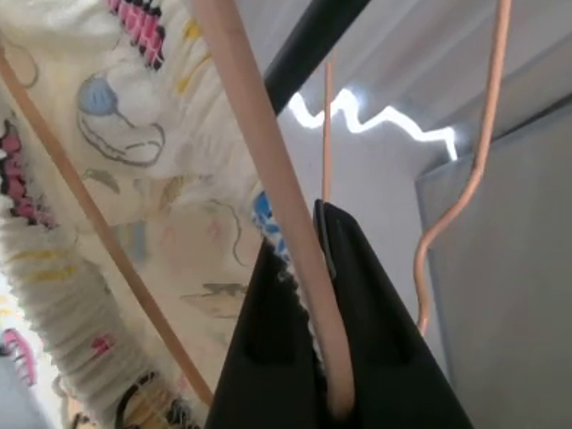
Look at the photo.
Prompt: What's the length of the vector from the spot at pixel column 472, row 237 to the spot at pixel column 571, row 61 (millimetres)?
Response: ~480 millimetres.

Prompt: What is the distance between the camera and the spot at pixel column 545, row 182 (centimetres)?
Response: ~112 centimetres.

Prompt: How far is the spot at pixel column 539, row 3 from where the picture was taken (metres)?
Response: ~0.84 metres.

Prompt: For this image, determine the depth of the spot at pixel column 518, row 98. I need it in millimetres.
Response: ~1150 millimetres.

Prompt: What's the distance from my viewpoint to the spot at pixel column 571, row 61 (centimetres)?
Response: ~101 centimetres.

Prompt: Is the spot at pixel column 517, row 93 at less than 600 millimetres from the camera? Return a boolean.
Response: False

